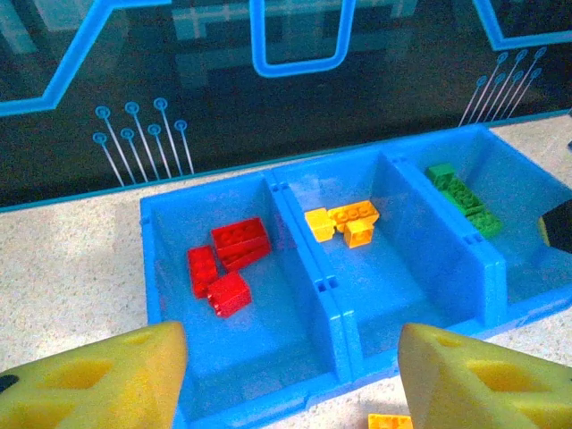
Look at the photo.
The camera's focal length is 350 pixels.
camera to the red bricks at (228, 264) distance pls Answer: 17.0 inches
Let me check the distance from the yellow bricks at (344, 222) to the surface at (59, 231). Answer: 15.7 inches
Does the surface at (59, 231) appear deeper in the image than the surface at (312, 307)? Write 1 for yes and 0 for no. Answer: 1
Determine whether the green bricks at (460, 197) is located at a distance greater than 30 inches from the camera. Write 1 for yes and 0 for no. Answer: 0
